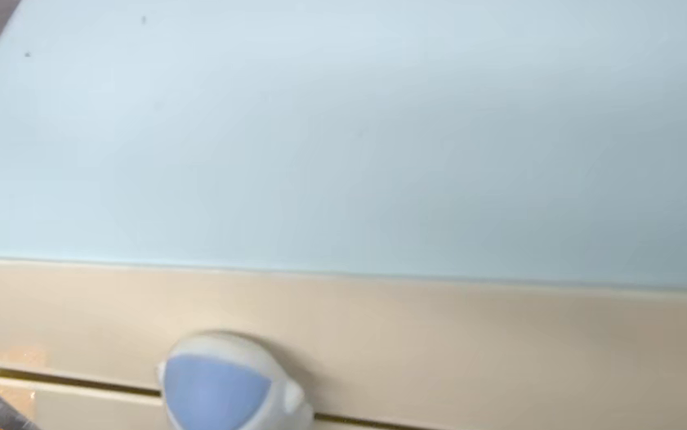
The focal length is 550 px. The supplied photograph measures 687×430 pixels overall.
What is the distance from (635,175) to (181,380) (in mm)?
73

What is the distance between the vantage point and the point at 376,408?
0.11 m

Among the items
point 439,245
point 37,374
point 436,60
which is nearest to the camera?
point 439,245

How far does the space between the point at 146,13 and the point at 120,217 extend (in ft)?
0.20

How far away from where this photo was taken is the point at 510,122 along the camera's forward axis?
99mm

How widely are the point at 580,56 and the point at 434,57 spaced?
22 millimetres

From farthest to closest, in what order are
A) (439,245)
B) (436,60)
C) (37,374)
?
1. (37,374)
2. (436,60)
3. (439,245)

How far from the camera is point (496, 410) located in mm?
109

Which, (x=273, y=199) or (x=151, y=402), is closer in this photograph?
(x=273, y=199)

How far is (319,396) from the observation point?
0.374ft

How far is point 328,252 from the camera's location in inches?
3.41

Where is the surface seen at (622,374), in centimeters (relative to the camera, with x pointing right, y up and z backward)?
(3.9, -2.3, -9.6)

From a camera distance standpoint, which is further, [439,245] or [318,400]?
[318,400]

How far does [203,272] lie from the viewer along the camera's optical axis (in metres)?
0.09

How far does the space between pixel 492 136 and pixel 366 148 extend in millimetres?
19

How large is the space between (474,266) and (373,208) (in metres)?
0.02

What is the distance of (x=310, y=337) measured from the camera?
0.10m

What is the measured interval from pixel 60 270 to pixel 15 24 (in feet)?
0.29

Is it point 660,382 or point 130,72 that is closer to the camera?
point 660,382

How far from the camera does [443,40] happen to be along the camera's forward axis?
11.3 cm

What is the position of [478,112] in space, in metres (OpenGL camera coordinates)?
(0.020, 0.015, -0.101)

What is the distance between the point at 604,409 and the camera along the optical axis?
105 mm

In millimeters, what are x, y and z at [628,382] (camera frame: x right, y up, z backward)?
(40, -24, -97)
